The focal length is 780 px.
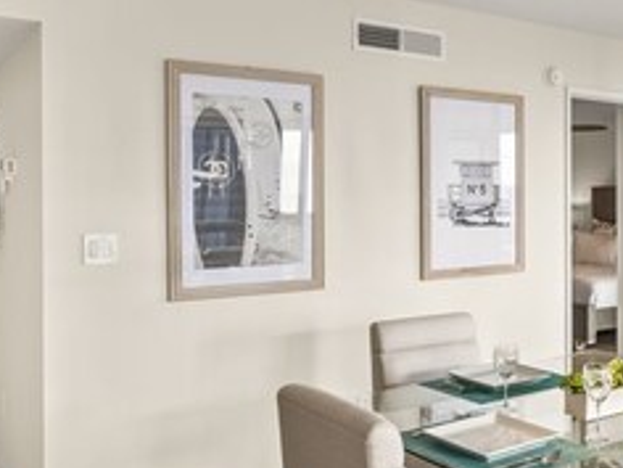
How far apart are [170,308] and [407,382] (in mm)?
1102

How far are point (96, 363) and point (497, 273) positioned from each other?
2.06 m

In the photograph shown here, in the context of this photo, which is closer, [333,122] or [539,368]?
[539,368]

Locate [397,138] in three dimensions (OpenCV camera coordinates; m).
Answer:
(0.45, -0.48, 3.95)

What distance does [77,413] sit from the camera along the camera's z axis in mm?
3405

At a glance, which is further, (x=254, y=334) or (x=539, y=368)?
(x=254, y=334)

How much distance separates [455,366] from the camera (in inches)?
124

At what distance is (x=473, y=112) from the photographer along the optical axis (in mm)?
4151

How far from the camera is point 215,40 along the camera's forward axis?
11.7ft

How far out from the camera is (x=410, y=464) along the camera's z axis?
9.09ft

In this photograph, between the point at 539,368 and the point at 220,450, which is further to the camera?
the point at 220,450

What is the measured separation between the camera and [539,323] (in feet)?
14.4

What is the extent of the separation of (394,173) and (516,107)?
0.89 m

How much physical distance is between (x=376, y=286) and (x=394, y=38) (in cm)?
125

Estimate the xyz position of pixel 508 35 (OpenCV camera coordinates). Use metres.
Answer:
(1.12, -1.12, 4.26)

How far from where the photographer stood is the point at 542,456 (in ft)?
6.73

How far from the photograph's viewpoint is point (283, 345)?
3738 millimetres

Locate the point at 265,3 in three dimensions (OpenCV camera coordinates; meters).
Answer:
(-0.18, -1.04, 3.67)

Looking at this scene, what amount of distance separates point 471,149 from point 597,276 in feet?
10.2

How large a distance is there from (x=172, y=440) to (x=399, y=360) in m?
1.10

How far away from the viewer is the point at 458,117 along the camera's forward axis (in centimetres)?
411
